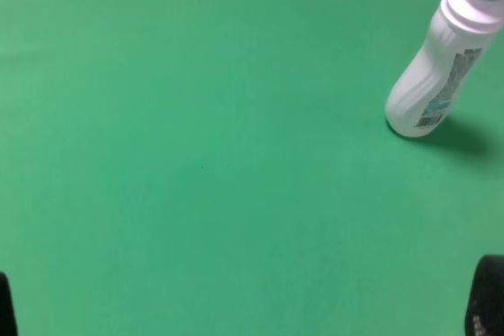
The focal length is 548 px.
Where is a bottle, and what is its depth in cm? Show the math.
Position in the image: (441, 63)
Edges: (428, 29), (477, 61)
Apparent size = √((477 − 428)² + (61 − 29)²) = 59 px
True size ≈ 3.7 cm
Distance = focal length × true size / apparent size = 548 × 3.7 / 59 = 34.4 cm
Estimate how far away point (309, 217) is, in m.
0.39
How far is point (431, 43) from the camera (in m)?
0.36
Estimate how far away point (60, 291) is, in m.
0.35
